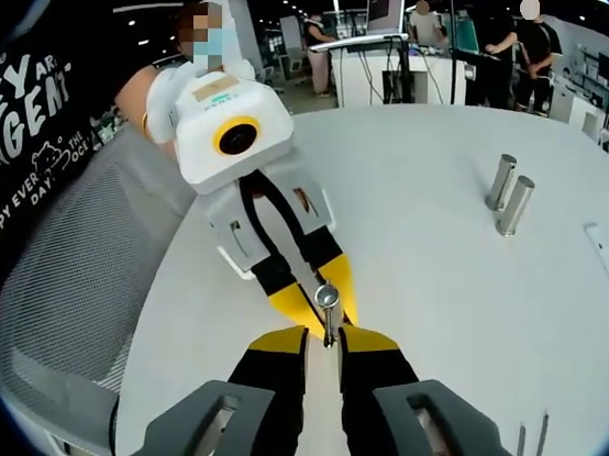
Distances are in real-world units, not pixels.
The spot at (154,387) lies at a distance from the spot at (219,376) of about 8 centimeters.
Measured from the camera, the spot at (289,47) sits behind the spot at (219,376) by 335 centimeters.
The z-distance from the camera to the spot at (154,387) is 14 centimeters.
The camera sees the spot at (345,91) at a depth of 164 centimeters.
